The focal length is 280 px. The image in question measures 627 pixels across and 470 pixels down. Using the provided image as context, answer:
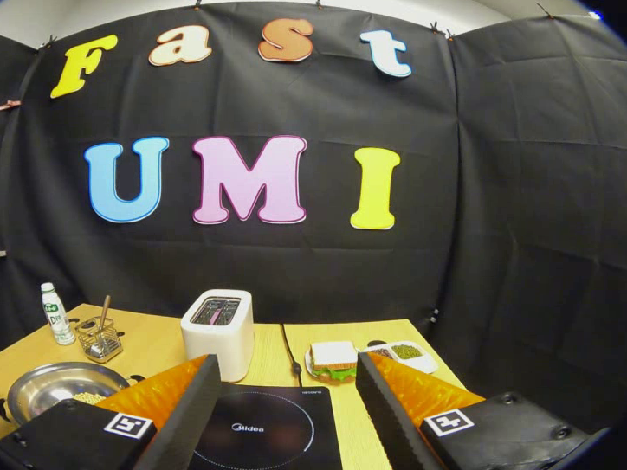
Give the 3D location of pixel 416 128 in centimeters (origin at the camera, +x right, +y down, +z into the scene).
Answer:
(37.5, -42.6, 88.0)

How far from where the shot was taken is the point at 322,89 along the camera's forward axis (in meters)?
0.802

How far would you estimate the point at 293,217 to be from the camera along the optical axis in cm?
88.4

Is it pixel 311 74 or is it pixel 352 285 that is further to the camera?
pixel 352 285

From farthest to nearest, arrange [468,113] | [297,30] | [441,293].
1. [441,293]
2. [468,113]
3. [297,30]

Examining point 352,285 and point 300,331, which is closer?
point 300,331

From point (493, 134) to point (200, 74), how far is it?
102.7cm

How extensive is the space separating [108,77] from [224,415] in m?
1.192

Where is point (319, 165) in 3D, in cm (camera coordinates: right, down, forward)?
(2.1, -24.9, 85.9)

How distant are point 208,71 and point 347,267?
91.0 cm

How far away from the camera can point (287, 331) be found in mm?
753

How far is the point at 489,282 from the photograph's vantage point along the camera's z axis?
817 millimetres

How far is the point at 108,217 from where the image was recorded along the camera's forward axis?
0.765m

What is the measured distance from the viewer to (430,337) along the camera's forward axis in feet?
3.498

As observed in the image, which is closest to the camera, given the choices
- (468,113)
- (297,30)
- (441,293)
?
(297,30)

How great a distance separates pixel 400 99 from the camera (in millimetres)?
847

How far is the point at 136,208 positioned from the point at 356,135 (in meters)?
0.782

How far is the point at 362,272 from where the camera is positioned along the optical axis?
0.964 metres

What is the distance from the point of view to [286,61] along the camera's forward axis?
0.760m

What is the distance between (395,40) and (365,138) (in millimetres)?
521

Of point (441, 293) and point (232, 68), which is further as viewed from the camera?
point (441, 293)

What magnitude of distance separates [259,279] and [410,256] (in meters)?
0.553

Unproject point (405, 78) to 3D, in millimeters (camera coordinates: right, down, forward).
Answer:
(356, -648, 832)
